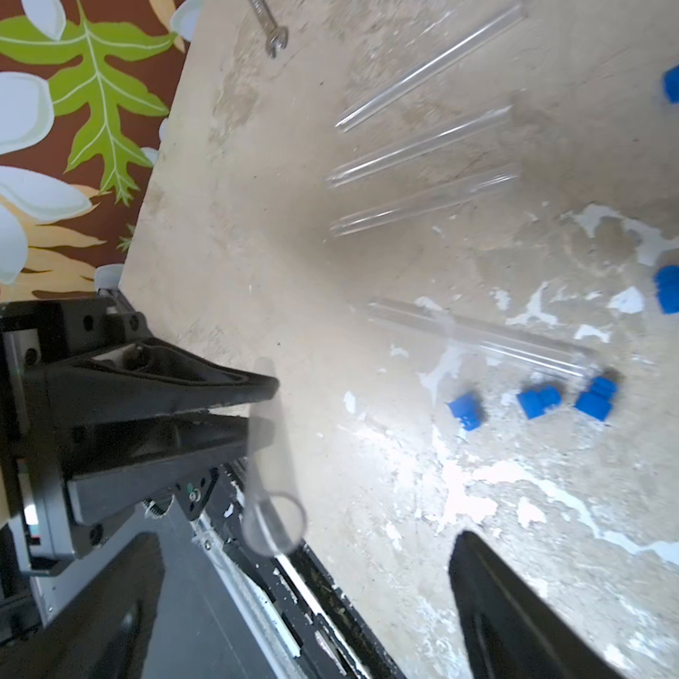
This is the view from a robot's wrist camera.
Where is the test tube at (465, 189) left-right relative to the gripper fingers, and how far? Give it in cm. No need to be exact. 11 centimeters right
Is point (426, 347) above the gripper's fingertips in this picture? yes
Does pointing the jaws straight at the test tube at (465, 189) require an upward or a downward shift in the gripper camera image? up
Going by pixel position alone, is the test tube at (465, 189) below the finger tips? no
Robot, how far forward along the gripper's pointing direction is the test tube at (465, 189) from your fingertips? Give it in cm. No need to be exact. 22 centimeters
